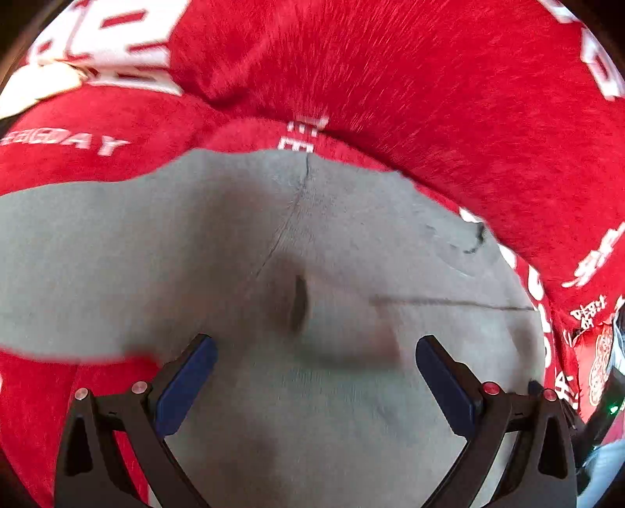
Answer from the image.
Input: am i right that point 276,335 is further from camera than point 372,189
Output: no
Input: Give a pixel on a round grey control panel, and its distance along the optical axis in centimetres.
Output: I don't see a round grey control panel.
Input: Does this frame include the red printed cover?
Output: yes
